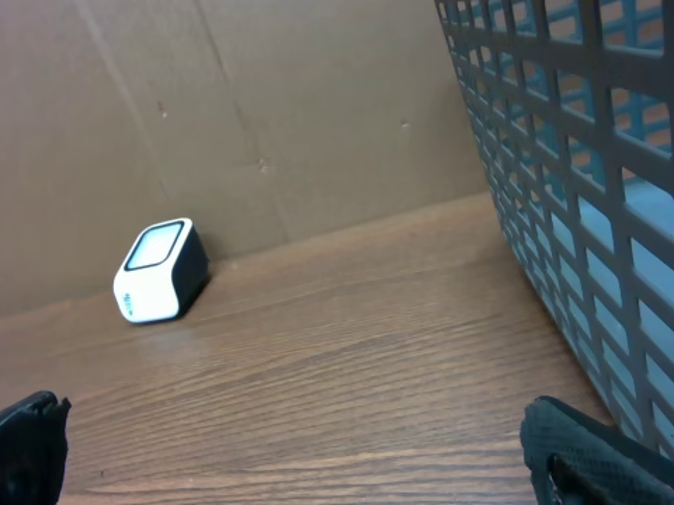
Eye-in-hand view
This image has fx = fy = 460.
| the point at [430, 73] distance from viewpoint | 54 centimetres. |
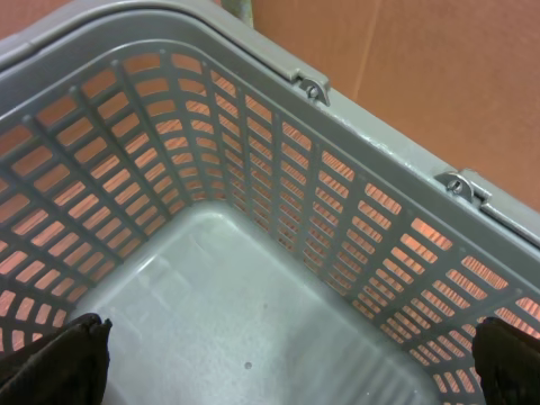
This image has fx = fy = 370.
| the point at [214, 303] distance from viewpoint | 43 centimetres. |
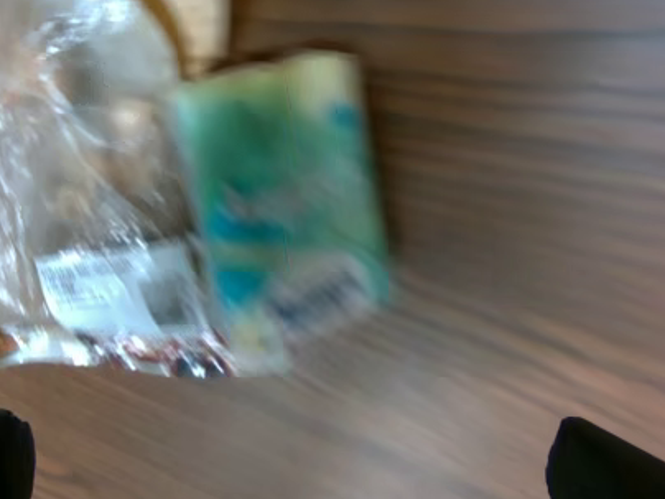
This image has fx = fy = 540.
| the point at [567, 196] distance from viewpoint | 16 centimetres. |
